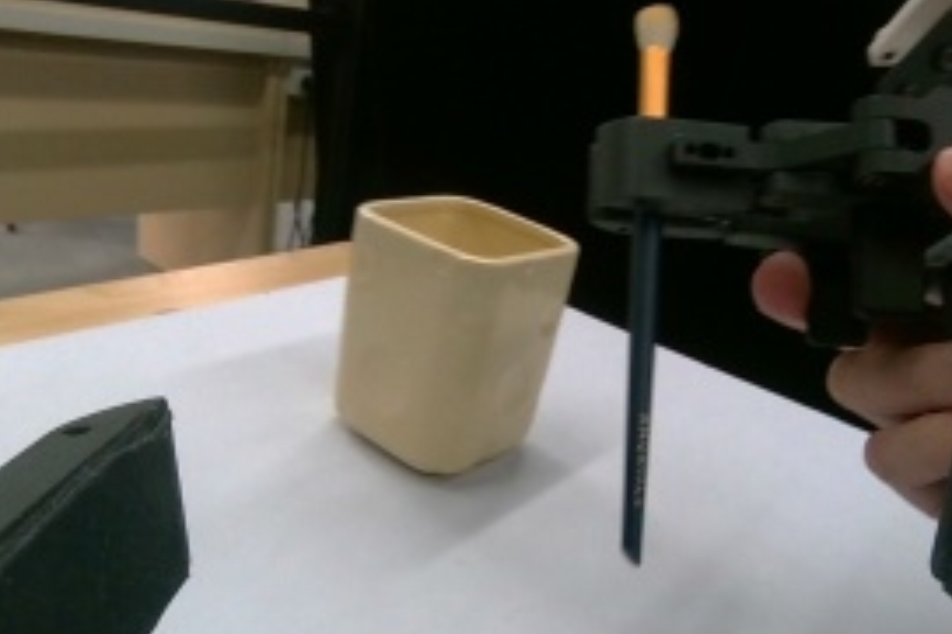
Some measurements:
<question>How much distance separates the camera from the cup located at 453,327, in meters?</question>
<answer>0.32m</answer>
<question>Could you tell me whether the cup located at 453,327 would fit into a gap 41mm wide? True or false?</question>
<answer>False</answer>
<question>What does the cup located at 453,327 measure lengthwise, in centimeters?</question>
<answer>14cm</answer>
